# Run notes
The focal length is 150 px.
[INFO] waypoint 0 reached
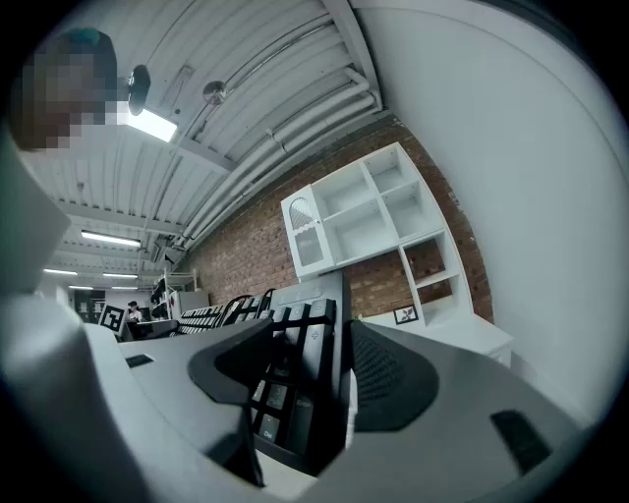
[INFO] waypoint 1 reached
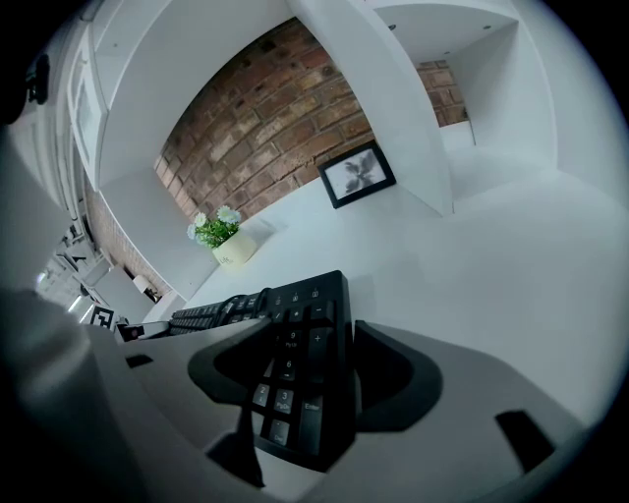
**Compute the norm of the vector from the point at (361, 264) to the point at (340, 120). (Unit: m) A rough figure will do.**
0.4

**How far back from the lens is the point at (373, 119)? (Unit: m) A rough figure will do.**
0.2

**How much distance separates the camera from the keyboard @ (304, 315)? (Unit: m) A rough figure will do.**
0.1

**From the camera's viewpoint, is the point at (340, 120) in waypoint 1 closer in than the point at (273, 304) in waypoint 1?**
no

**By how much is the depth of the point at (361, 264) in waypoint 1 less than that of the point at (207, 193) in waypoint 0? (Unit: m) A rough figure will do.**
1.8

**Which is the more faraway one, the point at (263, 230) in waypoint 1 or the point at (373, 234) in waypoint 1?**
point at (263, 230) in waypoint 1

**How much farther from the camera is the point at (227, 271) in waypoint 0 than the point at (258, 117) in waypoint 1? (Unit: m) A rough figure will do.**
1.7

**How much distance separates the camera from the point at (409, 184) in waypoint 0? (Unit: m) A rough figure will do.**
0.8

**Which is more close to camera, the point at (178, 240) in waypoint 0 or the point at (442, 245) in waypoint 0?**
point at (442, 245) in waypoint 0

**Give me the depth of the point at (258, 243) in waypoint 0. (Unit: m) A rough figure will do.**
1.7

